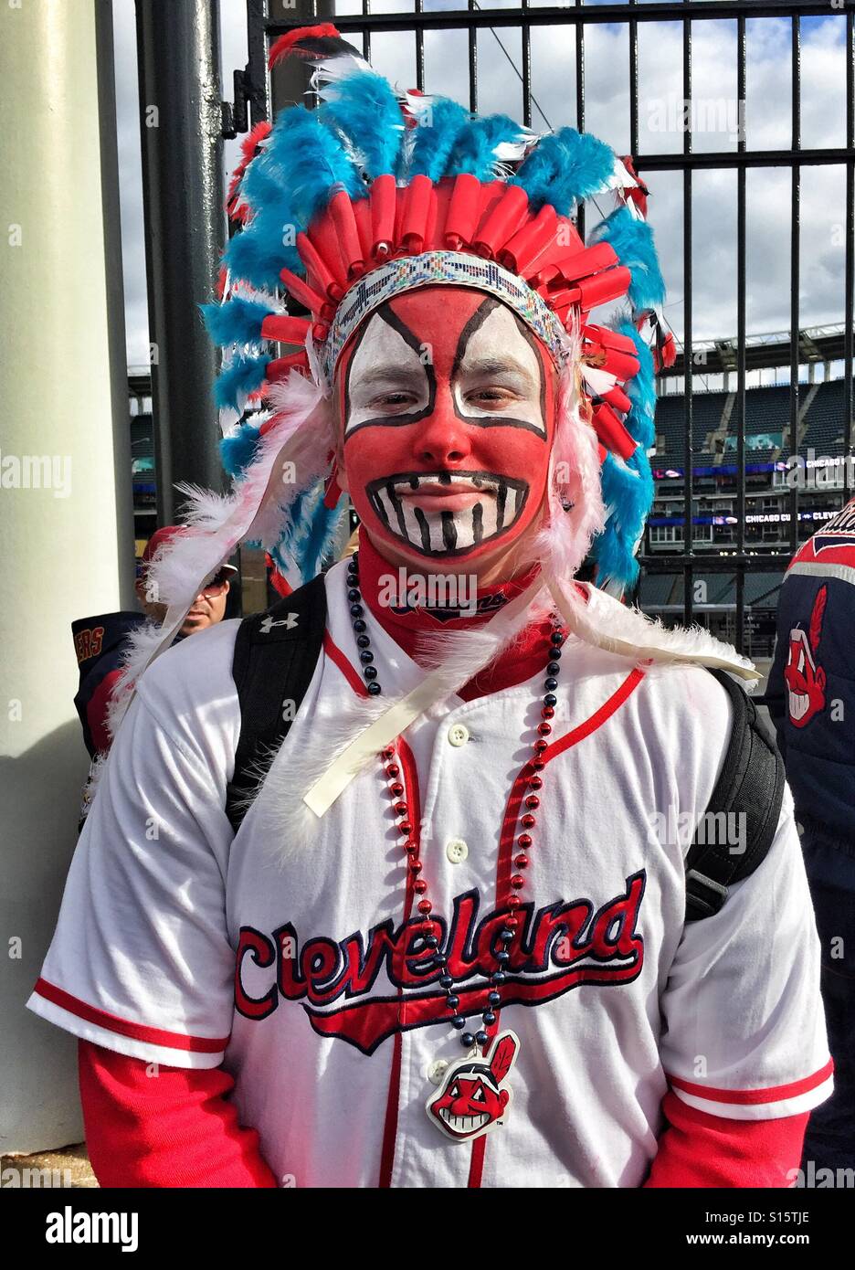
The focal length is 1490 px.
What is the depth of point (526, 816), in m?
1.025
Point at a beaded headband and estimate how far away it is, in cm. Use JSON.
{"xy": [444, 274], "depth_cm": 108.1}
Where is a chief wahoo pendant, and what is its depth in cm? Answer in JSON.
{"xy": [475, 1093], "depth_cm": 99.8}
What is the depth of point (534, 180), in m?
1.165
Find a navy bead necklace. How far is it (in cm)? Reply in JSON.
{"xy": [408, 827], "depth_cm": 102.6}
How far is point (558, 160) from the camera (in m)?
1.174
